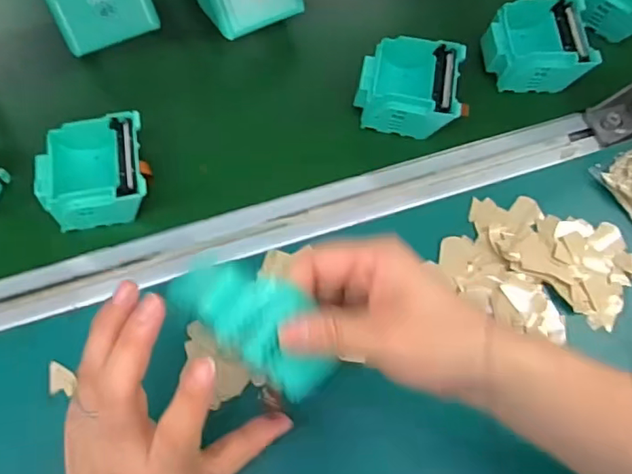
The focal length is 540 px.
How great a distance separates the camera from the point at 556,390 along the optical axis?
25.7cm

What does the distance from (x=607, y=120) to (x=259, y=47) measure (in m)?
0.303

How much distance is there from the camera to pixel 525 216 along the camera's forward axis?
423 mm

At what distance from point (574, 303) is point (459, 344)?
0.196m

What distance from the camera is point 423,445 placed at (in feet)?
1.298

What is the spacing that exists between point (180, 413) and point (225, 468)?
0.083 m

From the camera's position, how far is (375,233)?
0.419m

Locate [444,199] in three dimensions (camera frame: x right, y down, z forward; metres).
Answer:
(0.101, -0.030, 0.429)

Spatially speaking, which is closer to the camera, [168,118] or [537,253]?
[537,253]

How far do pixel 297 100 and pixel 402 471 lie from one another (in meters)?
0.309

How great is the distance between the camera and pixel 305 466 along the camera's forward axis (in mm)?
404

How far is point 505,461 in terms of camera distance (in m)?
0.374

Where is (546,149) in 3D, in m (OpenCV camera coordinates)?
(0.191, -0.073, 0.453)

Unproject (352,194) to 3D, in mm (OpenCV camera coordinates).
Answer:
(29, -34, 429)

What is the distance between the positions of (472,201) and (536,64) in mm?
130

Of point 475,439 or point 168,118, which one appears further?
point 168,118

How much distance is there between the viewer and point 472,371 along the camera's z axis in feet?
0.814

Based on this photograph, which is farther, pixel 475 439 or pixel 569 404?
pixel 475 439

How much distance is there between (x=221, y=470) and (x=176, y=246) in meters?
0.172

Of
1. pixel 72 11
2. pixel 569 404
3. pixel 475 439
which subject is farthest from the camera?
pixel 72 11

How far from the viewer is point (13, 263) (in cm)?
47.4

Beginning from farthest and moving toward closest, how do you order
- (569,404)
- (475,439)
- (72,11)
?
(72,11) > (475,439) > (569,404)

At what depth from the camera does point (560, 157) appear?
448mm
